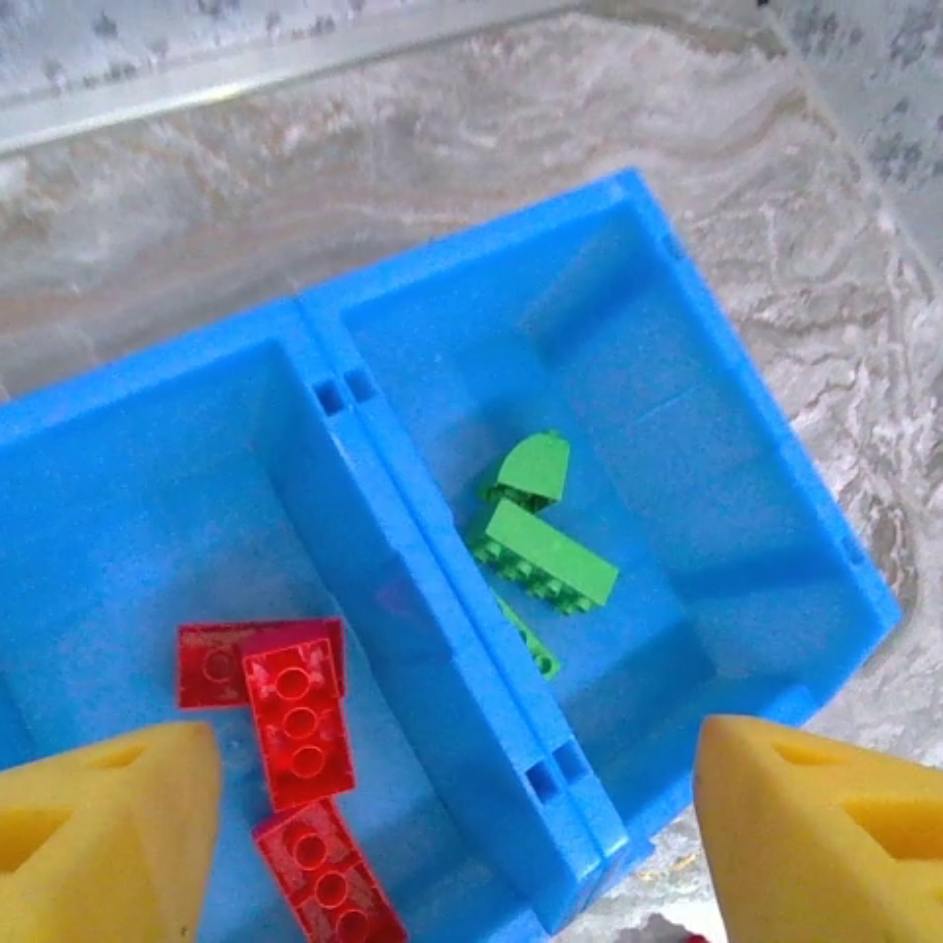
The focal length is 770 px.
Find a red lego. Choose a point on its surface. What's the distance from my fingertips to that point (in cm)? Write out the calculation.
Where the fingertips would meet: at (454, 762), depth ≈ 9.3 cm
Red lego: at (327, 883), depth ≈ 28.8 cm
Ahead = object depth - fingertip depth = 28.8 - 9.3 = 19.5 cm
Right of the fingertips ≈ -4.5 cm
Down from the fingertips ≈ 12.0 cm
Total distance = √(ahead² + right² + down²) = √(19.5² + (-4.5)² + 12.0²) = 23.3 cm
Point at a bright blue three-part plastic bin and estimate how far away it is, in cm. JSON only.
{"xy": [279, 462], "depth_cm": 30.7}
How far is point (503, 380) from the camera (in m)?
0.388
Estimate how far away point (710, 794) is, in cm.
8.8
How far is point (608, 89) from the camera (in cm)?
46.4
